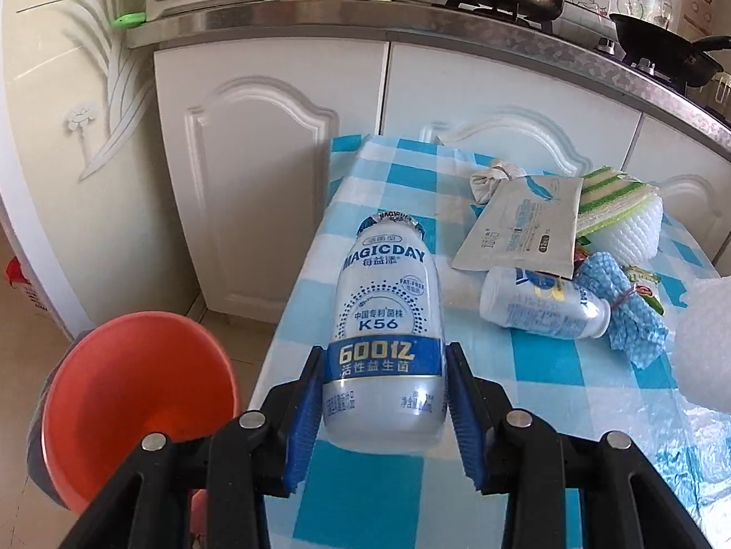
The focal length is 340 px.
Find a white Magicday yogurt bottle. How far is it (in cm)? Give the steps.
Pixel: (384, 322)
Opposite edges: (332, 332), (442, 332)
Apparent size = 442 − 332 = 110 px
Real size ≈ 3.6 cm
Distance from the camera = focal length × real size / apparent size = 340 × 3.6 / 110 = 11.1 cm
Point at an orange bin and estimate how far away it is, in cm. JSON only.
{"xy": [134, 395], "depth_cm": 31.6}
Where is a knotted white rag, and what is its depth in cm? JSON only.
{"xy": [489, 179], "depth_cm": 34.6}
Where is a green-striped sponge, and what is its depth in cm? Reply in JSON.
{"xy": [615, 196], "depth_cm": 26.1}
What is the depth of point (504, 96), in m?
0.428
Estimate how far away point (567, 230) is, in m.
0.245
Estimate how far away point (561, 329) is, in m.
0.208
